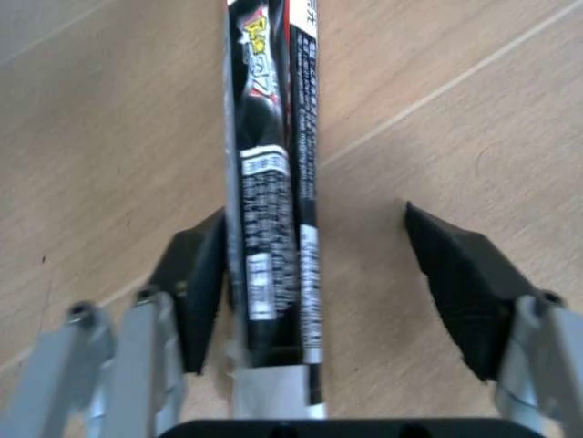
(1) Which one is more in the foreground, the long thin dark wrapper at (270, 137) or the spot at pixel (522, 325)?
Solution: The spot at pixel (522, 325).
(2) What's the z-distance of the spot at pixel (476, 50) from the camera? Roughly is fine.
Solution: 14 centimeters.
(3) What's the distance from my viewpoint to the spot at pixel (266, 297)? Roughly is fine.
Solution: 11 centimeters.
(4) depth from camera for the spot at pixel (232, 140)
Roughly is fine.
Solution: 12 centimeters.
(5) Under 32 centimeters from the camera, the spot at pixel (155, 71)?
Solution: Yes.
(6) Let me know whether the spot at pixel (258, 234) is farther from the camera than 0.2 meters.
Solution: No.
